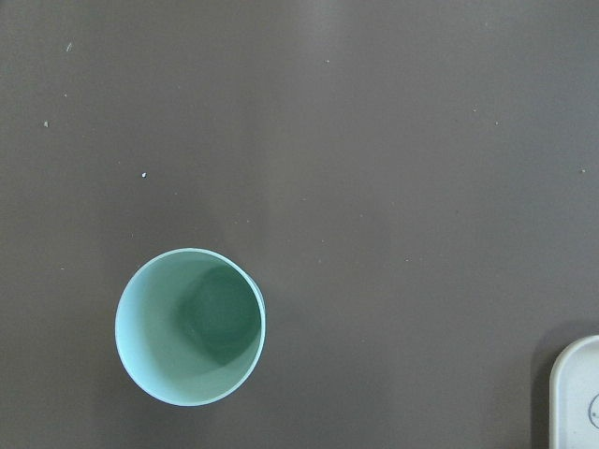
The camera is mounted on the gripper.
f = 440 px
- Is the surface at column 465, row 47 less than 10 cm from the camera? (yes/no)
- No.
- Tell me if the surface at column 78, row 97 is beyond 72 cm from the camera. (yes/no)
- No.
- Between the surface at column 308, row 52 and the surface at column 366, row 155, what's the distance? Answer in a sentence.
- The segment joining the surface at column 308, row 52 and the surface at column 366, row 155 has a length of 8.5 cm.
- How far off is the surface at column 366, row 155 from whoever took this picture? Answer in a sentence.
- The surface at column 366, row 155 appears at a camera distance of 30.4 cm.
